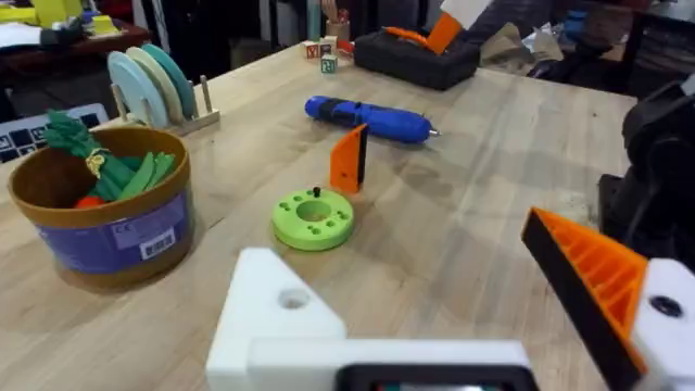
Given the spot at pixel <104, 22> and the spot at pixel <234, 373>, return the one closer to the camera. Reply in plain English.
The nearer one is the spot at pixel <234, 373>.
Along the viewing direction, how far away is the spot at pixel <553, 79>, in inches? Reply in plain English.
Around 59.4 inches.
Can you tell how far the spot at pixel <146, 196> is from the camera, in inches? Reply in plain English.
Approximately 12.4 inches.
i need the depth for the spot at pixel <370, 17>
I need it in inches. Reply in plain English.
The spot at pixel <370, 17> sits about 67.6 inches away.
